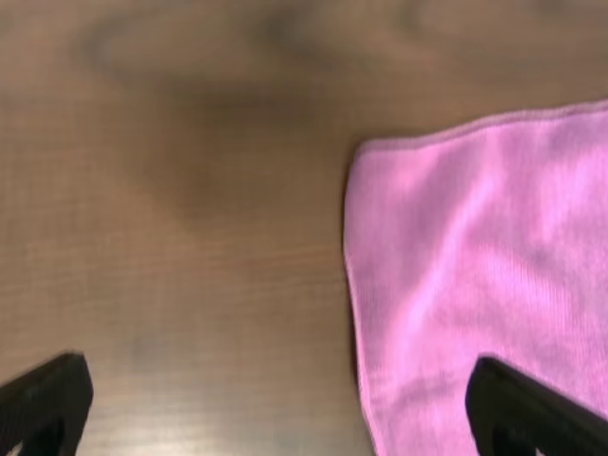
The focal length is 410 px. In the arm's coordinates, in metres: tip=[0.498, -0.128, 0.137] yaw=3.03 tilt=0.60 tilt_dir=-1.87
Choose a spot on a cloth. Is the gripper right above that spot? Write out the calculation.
Cloth: at (513, 209)
Where the gripper would land: (239, 320)
Gap right in the picture ~ 0.170 m
Gap up in the picture ~ 0.069 m
Picture right, in the arm's axes = (cos(yaw), sin(yaw)) = (cos(3.03), sin(3.03)) = (-0.994, 0.111)
Picture up, in the arm's axes = (-sin(yaw), cos(yaw)) = (-0.111, -0.994)
Move = gap right * picture right + gap up * picture up = 0.170 * (-0.994, 0.111) + 0.069 * (-0.111, -0.994) = (-0.177, -0.050) m
New position = tip + move = (0.498, -0.128) + (-0.177, -0.050) = (0.321, -0.178) m
Distance to move = sqrt((-0.177)**2 + (-0.050)**2) = 0.184 m
Lined up (within 0.02 m)? 0.184 >= 0.02, so no
